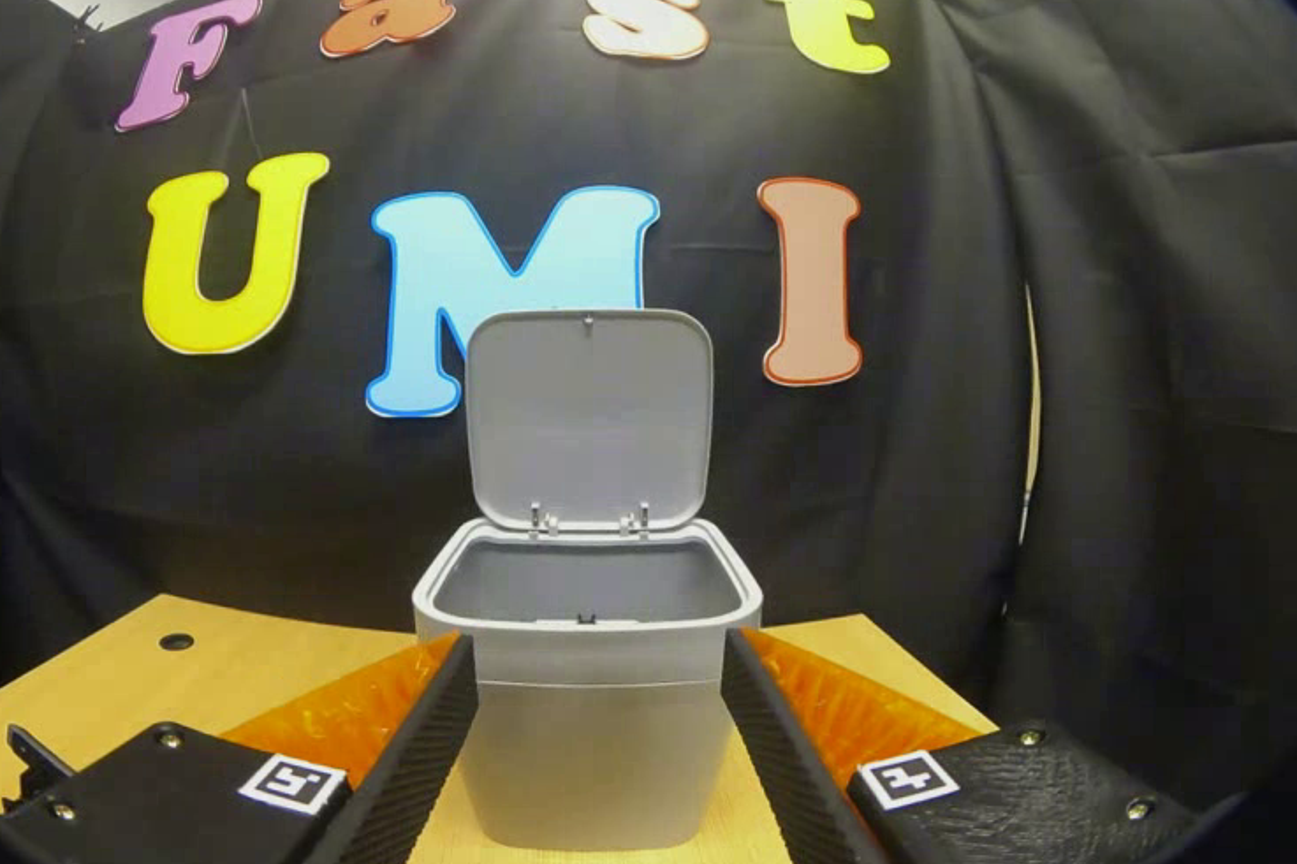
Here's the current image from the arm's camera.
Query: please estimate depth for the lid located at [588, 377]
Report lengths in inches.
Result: 16.7 in
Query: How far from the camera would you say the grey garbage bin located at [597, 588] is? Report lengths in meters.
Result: 0.452 m
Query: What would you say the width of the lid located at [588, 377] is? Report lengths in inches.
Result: 7.5 in
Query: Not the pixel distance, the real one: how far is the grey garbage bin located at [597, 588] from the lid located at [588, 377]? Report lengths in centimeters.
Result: 20.4 cm
